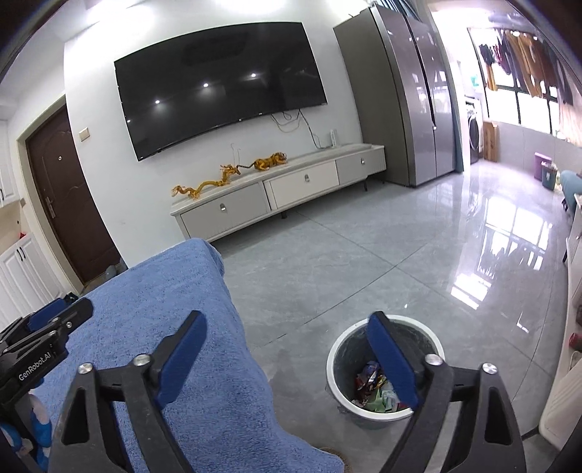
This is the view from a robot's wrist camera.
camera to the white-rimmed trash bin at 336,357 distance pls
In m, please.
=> approx. 0.43 meters
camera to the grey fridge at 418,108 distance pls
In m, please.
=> approx. 1.37 meters
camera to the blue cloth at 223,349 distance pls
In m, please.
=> approx. 0.26 meters
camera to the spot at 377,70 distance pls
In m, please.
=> approx. 1.32 meters
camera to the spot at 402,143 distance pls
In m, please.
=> approx. 1.57 meters
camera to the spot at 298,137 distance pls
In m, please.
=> approx. 1.71 meters
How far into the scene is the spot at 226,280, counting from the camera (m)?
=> approx. 1.24 meters
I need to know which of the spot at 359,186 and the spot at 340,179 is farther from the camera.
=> the spot at 359,186
